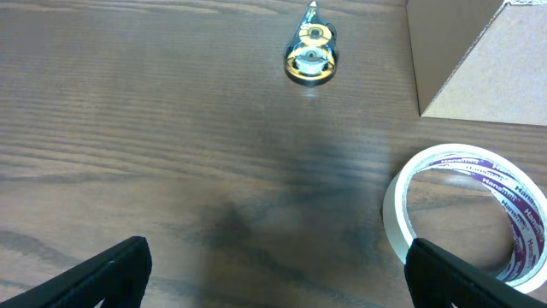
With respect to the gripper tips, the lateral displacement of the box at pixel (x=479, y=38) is eleven centimetres right.
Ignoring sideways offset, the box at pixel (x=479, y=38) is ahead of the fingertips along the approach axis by nine centimetres.
